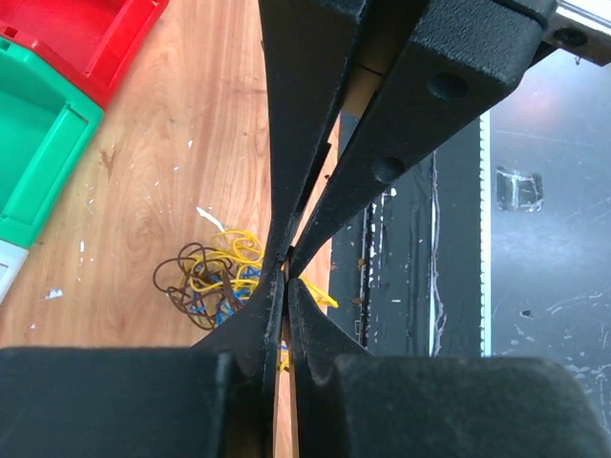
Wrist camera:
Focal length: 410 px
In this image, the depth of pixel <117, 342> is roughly 32 cm.
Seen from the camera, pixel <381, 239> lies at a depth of 40 cm.
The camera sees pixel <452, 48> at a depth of 7 cm.
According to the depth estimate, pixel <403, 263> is 40 cm from the camera.
